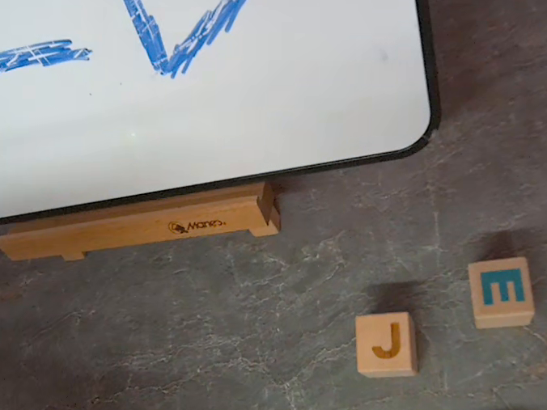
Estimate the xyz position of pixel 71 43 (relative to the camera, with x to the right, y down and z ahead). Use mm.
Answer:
(-101, -75, 284)

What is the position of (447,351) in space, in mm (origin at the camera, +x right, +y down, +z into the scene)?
(99, 78, 303)

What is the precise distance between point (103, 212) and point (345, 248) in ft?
0.52

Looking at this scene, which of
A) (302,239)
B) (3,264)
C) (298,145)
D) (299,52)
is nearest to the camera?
(299,52)

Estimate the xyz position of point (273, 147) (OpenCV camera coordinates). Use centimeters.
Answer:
(0.1, -2.9, 30.8)

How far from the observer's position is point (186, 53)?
27.9 cm

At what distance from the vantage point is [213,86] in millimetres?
289

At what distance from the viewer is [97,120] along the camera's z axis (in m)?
0.32

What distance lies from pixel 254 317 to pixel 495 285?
0.15 metres

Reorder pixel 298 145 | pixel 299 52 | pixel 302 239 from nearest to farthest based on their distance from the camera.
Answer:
pixel 299 52 < pixel 298 145 < pixel 302 239

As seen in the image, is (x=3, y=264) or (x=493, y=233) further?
(x=3, y=264)

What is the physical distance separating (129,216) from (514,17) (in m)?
0.27

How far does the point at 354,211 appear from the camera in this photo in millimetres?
352

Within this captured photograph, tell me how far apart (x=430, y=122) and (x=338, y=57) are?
0.06 metres

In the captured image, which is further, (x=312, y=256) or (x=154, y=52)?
(x=312, y=256)

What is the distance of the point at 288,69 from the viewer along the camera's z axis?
0.28 meters

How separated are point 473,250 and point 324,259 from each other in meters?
0.09

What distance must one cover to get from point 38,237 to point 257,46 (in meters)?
0.20

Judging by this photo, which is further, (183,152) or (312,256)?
(312,256)

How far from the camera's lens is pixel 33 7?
0.28 m

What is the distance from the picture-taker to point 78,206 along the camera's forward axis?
1.197ft

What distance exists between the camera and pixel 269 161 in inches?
12.41

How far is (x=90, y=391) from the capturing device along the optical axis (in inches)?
14.78
